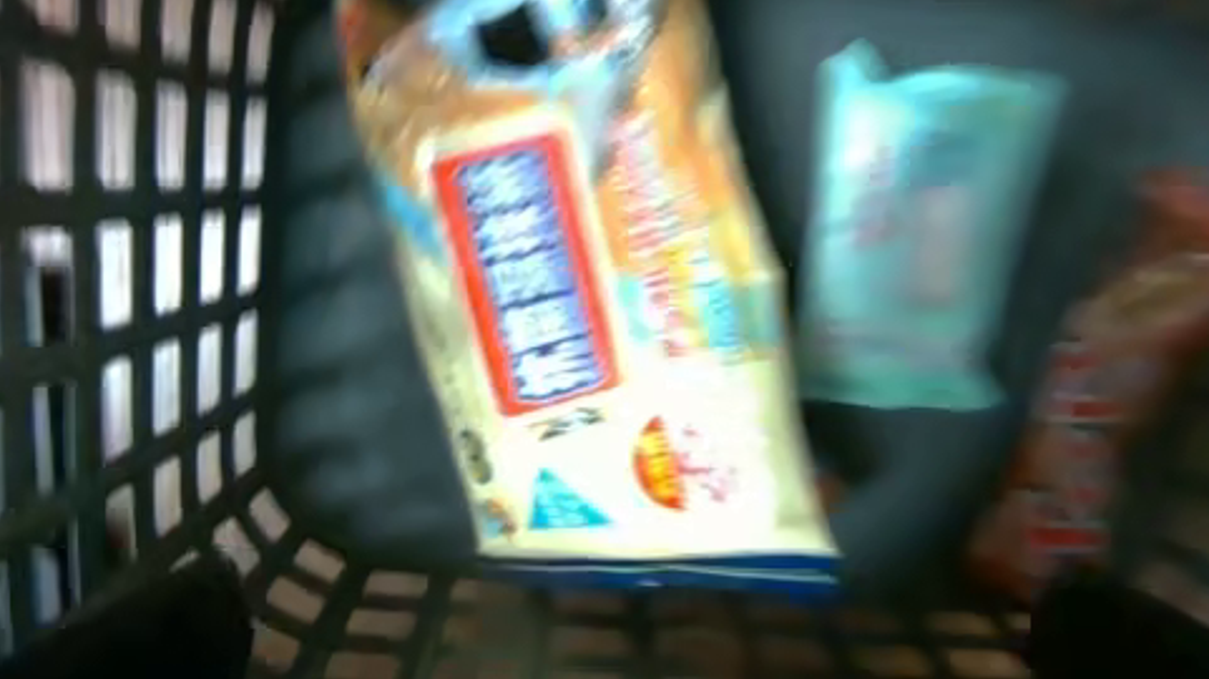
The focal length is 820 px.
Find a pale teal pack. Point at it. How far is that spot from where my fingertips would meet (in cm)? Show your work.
Where the fingertips would meet: pixel (627, 607), depth ≈ 9.5 cm
Pale teal pack: pixel (918, 242), depth ≈ 28.6 cm
Forward = object depth − fingertip depth = 28.6 − 9.5 = 19.1 cm
Right of the fingertips ≈ 10.0 cm
Down from the fingertips ≈ -6.0 cm
Total distance = √(forward² + right² + down²) = √(19.1² + 10.0² + (-6.0)²) = 22.4 cm
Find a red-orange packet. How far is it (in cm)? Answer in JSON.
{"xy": [1119, 408], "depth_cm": 31.4}
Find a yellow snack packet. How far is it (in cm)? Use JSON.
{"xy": [576, 265], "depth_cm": 24.7}
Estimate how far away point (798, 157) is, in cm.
29.9
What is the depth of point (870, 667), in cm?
28.7
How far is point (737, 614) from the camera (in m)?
0.31
